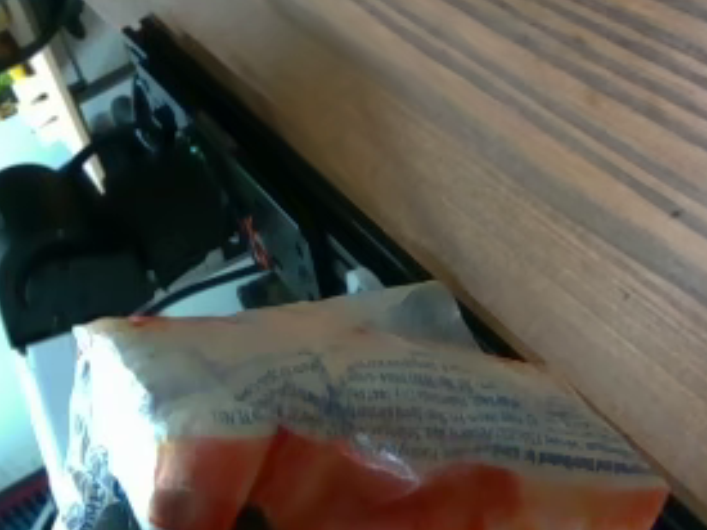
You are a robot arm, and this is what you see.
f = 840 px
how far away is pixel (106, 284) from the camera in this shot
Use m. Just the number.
0.391
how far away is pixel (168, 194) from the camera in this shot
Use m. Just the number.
0.413
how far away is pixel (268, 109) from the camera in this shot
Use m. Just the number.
0.414
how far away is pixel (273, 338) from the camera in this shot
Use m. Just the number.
0.112
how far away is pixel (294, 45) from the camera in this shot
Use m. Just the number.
0.345
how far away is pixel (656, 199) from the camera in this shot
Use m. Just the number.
0.209
